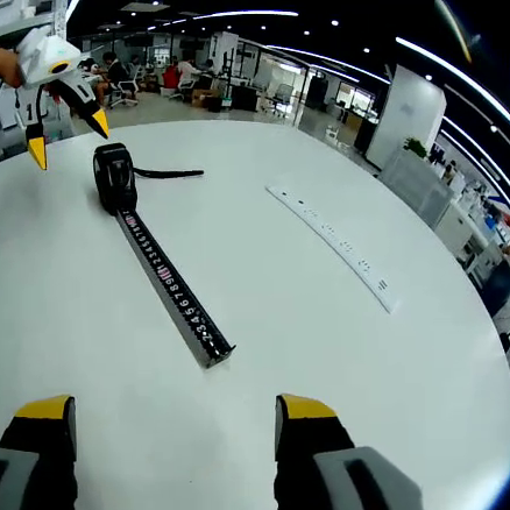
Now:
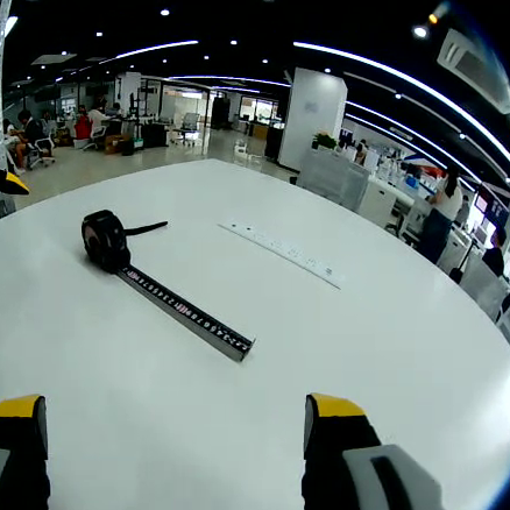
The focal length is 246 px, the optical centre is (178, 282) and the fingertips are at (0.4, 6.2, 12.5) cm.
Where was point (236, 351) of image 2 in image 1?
[205, 352]
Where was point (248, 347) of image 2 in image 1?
[223, 353]
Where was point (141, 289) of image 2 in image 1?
[132, 239]
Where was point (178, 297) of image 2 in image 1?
[166, 258]
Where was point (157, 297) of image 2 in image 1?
[143, 252]
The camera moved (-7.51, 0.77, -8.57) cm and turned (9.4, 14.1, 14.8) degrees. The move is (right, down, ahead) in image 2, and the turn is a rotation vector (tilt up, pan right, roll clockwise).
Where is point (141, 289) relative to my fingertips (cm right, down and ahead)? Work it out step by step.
In image 1: (132, 239)
Lens distortion: small
Corrected for the turn = (132, 239) rotated by (-9.4, -14.1, -14.8) degrees = (61, 300)
Disparity in x = 61 - 141 = -80 px
Pixels from centre = 61 - 178 = -117 px
Depth = (focal length * move right - pixels from centre * move ahead) / disparity = (246 * (-7.51) - (-117) * (-8.57)) / (-80) = (-1847.46 - 1002.69) / (-80) = -2850.15 / (-80) = 35.6 cm
Right of the camera = (x - centre x) * depth / focal length = (141 - 178) * 35.6 / 246 = -5.4 cm
Down from the camera = (y - centre y) * depth / focal length = (289 - 282) * 35.6 / 246 = 1.0 cm
From the fingertips = (right, down, depth) - fingertips = (-5.4, 1.0, 35.6) - (0.4, 6.2, 12.5) = (-5.8, -5.2, 23.1) cm
Between the fingers? no
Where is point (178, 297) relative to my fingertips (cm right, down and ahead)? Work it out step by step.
In image 1: (166, 258)
Lens distortion: small
Corrected for the turn = (166, 258) rotated by (-9.4, -14.1, -14.8) degrees = (103, 310)
Disparity in x = 103 - 178 = -75 px
Pixels from centre = 103 - 178 = -75 px
Depth = (focal length * move right - pixels from centre * move ahead) / disparity = (246 * (-7.51) - (-75) * (-8.57)) / (-75) = (-1847.46 - 642.75) / (-75) = -2490.21 / (-75) = 33.2 cm
Right of the camera = (x - centre x) * depth / focal length = (178 - 178) * 33.2 / 246 = 0.0 cm
Down from the camera = (y - centre y) * depth / focal length = (297 - 282) * 33.2 / 246 = 2.0 cm
From the fingertips = (right, down, depth) - fingertips = (0.0, 2.0, 33.2) - (0.4, 6.2, 12.5) = (-0.4, -4.2, 20.7) cm
Between the fingers? no
